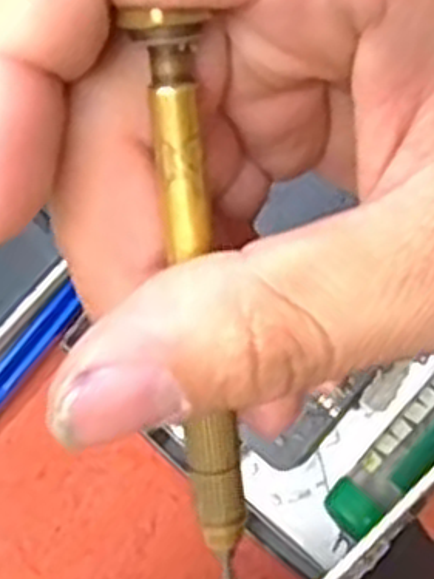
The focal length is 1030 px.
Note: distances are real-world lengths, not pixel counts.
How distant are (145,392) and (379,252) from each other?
38 millimetres

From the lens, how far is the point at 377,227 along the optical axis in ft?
0.48

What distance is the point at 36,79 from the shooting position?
13.3 cm

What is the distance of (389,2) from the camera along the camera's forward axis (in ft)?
0.44

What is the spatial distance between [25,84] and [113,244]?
0.03 m

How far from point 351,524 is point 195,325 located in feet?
0.44

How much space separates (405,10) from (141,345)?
0.06 m

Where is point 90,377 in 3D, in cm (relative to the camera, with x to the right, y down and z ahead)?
(-1.7, 1.1, 13.8)

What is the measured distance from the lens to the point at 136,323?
140 mm

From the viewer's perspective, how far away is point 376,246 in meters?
0.15

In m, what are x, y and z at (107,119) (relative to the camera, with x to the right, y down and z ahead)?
(-0.016, -0.025, 0.151)

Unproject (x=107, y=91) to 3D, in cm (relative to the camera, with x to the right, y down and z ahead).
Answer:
(-1.6, -2.9, 15.0)

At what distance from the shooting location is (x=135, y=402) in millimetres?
141

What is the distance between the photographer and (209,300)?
141mm

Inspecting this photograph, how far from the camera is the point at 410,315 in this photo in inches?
5.73

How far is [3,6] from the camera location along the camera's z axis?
0.13m
